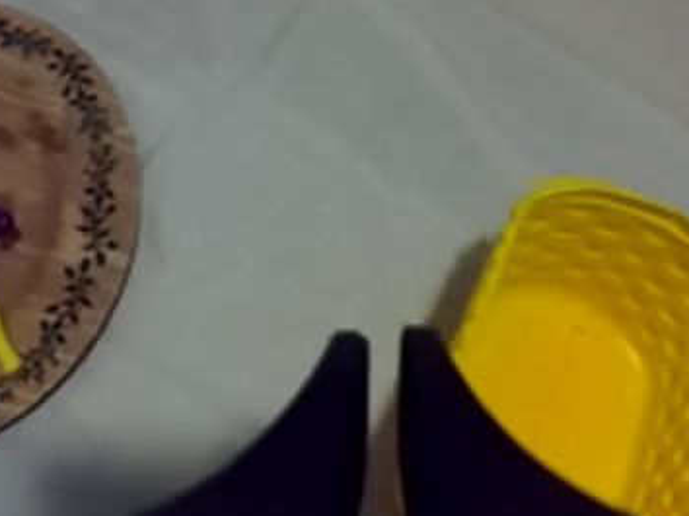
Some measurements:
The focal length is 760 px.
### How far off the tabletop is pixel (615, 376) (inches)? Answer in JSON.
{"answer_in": 0.0}

